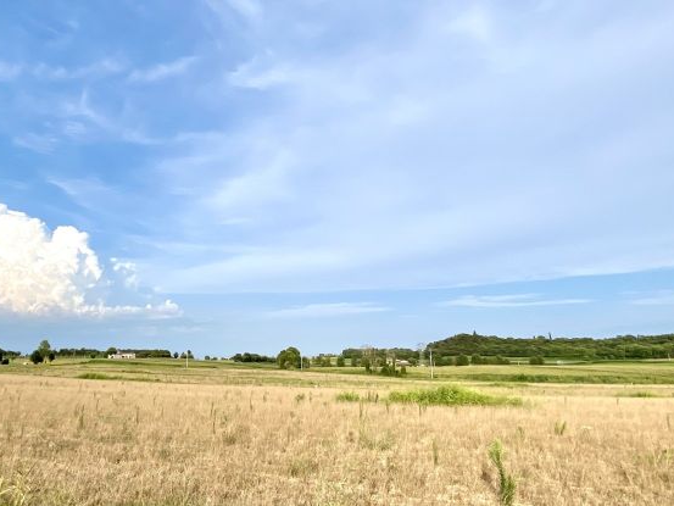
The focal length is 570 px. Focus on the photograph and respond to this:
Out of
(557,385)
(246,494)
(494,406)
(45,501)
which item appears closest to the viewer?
(45,501)

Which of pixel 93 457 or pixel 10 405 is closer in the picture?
pixel 93 457

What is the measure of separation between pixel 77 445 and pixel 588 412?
21660 mm

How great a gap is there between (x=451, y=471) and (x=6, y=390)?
2923 cm

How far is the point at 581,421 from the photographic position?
71.5 feet

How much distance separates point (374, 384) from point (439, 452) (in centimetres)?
5454

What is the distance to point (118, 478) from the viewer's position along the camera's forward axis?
30.5 ft

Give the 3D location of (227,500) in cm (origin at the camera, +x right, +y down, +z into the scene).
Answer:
(-168, 374, 840)

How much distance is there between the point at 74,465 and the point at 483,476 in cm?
785

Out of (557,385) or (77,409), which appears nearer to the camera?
(77,409)

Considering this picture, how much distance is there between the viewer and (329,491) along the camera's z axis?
9402 mm

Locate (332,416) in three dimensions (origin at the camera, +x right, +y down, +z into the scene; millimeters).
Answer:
(-278, 6106, 21242)

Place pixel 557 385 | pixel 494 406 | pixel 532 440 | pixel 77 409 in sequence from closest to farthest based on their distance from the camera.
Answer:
pixel 532 440
pixel 77 409
pixel 494 406
pixel 557 385

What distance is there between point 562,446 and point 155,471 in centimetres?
1020

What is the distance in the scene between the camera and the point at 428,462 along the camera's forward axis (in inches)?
490

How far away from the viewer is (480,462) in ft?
41.4

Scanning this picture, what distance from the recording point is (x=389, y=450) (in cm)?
1399

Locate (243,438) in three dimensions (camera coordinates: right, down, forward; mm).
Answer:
(-2550, 4965, 14916)

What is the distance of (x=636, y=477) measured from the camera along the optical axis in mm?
11690

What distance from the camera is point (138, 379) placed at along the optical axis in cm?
7020

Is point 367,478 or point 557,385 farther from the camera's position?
point 557,385

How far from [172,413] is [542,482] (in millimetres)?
13870

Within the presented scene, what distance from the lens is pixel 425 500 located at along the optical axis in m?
9.43
